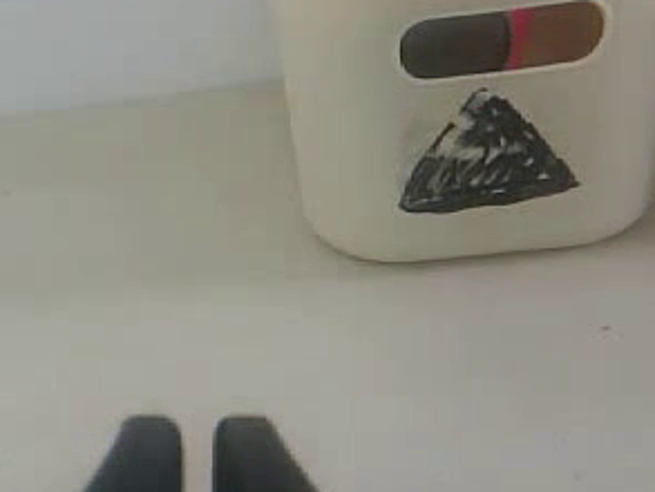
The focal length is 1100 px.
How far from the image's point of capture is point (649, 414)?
1.329 feet

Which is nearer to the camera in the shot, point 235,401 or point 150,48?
point 235,401

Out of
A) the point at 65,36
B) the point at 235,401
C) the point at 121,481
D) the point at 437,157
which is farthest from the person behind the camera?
the point at 65,36

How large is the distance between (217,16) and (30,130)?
0.441 ft

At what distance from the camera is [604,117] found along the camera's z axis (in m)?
0.455

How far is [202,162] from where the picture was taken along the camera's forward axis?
1.985 feet

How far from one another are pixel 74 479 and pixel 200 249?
0.524 feet

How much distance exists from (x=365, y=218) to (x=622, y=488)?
16.2 cm

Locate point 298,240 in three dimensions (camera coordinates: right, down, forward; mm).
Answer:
(-14, -3, 524)

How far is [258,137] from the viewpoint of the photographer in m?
0.627

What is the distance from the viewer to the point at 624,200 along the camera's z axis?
19.15 inches

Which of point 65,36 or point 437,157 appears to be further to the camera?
point 65,36

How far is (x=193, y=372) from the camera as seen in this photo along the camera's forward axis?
1.449 feet

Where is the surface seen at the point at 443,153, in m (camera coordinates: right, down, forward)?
(0.047, -0.038, 0.459)

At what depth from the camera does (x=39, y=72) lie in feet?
2.149

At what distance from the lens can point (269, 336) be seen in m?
0.459

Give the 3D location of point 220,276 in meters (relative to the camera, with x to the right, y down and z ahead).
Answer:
(-0.049, 0.014, 0.502)

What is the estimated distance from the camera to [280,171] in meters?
0.587

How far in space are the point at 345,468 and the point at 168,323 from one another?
0.120m

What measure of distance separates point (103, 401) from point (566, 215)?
210 millimetres

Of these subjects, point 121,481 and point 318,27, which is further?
point 318,27

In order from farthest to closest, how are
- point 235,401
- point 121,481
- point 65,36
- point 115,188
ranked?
1. point 65,36
2. point 115,188
3. point 235,401
4. point 121,481

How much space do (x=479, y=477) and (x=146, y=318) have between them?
0.549 feet
